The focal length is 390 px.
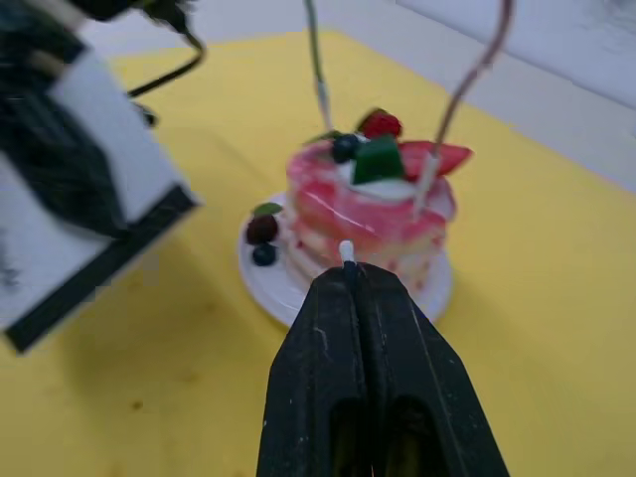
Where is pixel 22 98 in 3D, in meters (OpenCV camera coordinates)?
(-0.098, -0.046, 0.128)

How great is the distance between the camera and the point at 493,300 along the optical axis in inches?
9.38

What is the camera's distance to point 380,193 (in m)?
0.163

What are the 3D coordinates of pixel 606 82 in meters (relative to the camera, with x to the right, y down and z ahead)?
(0.438, -0.233, 0.572)

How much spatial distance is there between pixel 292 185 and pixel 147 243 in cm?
8.0

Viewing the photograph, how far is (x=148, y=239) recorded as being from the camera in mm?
118

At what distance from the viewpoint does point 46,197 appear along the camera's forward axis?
125 millimetres

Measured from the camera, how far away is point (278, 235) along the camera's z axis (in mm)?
213

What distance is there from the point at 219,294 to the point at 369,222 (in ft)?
0.327

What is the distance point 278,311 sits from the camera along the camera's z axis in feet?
0.643

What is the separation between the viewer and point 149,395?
171 mm

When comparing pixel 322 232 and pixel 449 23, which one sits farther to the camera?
pixel 449 23

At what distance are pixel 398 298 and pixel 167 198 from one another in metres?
0.079

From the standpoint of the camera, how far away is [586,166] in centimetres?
39.9

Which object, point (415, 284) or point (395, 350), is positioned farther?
point (415, 284)

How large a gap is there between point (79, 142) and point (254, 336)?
12.1 centimetres

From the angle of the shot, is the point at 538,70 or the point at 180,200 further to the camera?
the point at 538,70
